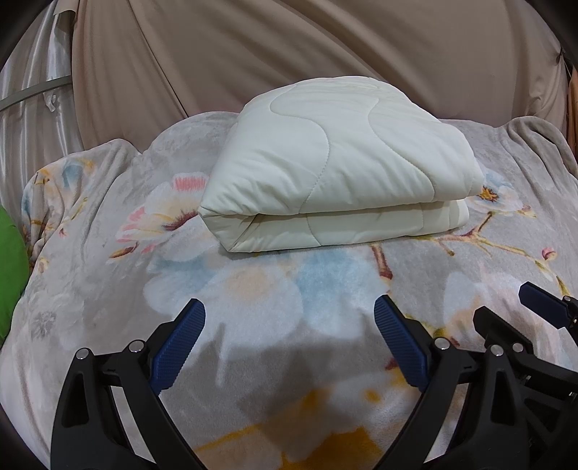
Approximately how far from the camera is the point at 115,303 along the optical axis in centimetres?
16.4

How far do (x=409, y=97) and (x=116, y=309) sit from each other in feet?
2.18

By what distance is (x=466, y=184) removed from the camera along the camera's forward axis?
0.475ft

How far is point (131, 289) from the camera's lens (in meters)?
0.18

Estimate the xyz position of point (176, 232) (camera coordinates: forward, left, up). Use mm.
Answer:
(249, 136, 3)

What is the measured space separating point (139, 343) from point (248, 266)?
128mm

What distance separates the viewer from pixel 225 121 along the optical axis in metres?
0.45

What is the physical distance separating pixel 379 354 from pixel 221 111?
0.54 m

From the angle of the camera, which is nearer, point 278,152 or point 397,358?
point 397,358

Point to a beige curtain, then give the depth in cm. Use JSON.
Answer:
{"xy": [289, 43], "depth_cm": 34.4}

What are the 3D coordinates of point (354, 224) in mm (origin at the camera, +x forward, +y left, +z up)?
(177, -53, 9)

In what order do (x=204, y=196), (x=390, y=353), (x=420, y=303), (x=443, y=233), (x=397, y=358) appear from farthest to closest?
(x=443, y=233)
(x=204, y=196)
(x=420, y=303)
(x=390, y=353)
(x=397, y=358)

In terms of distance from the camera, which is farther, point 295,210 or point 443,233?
point 443,233

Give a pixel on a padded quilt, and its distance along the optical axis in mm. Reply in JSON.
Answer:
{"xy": [340, 163], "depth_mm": 145}

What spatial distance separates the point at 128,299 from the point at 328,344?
184 millimetres

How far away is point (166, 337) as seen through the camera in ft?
0.24

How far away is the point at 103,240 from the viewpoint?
267 mm

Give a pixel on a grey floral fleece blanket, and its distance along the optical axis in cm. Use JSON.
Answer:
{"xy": [253, 289], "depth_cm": 17.0}

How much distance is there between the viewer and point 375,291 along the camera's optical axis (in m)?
0.15

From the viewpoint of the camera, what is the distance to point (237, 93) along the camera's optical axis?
1.488ft
